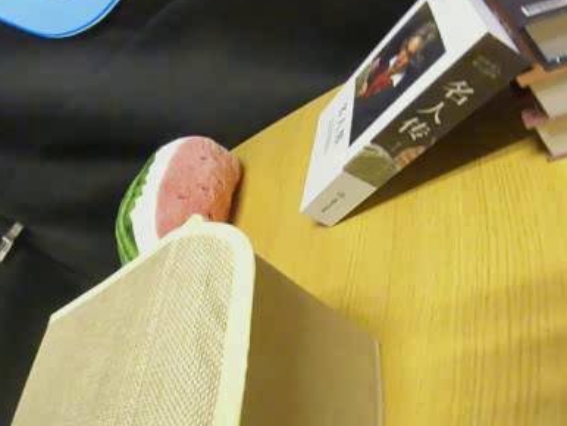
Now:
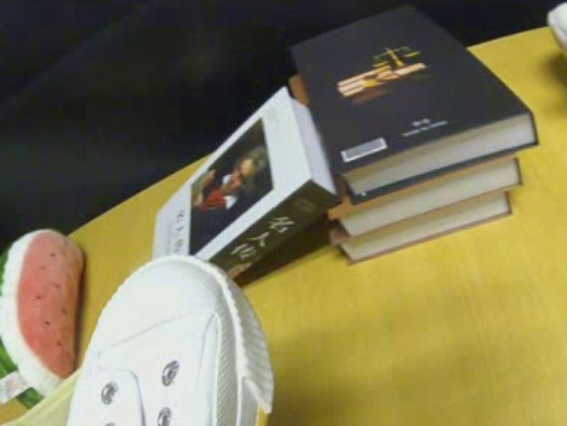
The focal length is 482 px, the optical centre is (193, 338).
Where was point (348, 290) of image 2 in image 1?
[551, 191]
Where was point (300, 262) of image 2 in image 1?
[488, 158]
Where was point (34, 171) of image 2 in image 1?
[195, 82]
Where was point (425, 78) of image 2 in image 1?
out of view
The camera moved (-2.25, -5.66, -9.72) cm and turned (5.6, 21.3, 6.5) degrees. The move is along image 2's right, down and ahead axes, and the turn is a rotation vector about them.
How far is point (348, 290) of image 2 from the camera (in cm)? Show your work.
Same point in image 1: (551, 191)
Lens distortion: too large to triangulate
Depth ~ 42.9 cm
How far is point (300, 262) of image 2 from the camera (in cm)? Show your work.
Same point in image 1: (488, 158)
Lens distortion: too large to triangulate
Depth ~ 48.0 cm
